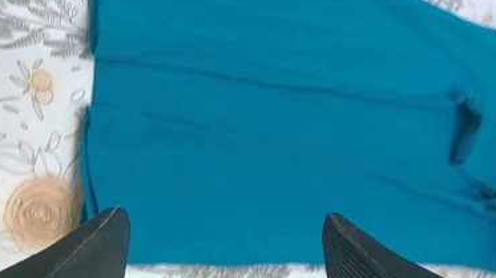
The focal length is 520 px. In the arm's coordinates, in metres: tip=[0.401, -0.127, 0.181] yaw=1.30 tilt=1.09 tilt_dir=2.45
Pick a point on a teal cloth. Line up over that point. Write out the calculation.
Teal cloth: pixel (279, 91)
Spot straight below the gripper: (37, 207)
Offset right in the picture: about 0.168 m
Offset up in the picture: about 0.081 m
Picture right, in the arm's axes = (cos(yaw), sin(yaw)) = (cos(1.30), sin(1.30)) = (0.267, 0.964)
Picture up, in the arm's axes = (-sin(yaw), cos(yaw)) = (-0.964, 0.267)
Move = offset right * picture right + offset up * picture up = 0.168 * (0.267, 0.964) + 0.081 * (-0.964, 0.267) = (-0.033, 0.184) m
Goal = tip + move = (0.401, -0.127) + (-0.033, 0.184) = (0.368, 0.057) m
Length of the move = sqrt((-0.033)^2 + 0.184^2) = 0.187 m
Lined up to begin with (within 0.02 m)? 0.187 >= 0.02, so no
